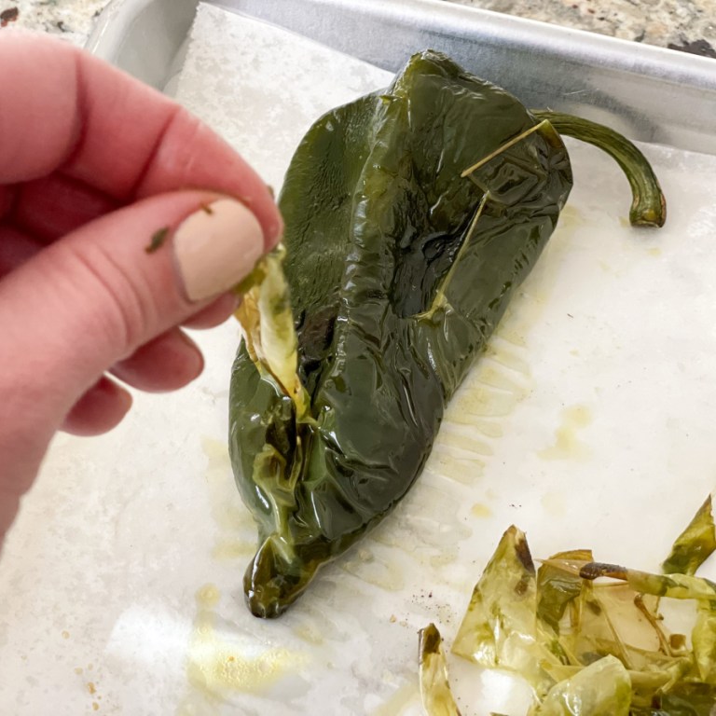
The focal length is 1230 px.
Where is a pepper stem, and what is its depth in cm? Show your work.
Pixel: (625, 158)
Edge pixels: (550, 110), (666, 221)
Apparent size = √((666 - 550)² + (221 - 110)²) = 161 px
Physical size ≈ 3.4 cm
Depth = focal length × physical size / apparent size = 1230 × 3.4 / 161 = 26.0 cm
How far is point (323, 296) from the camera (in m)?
0.242
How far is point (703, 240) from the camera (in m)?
0.262
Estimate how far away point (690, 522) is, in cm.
23.2
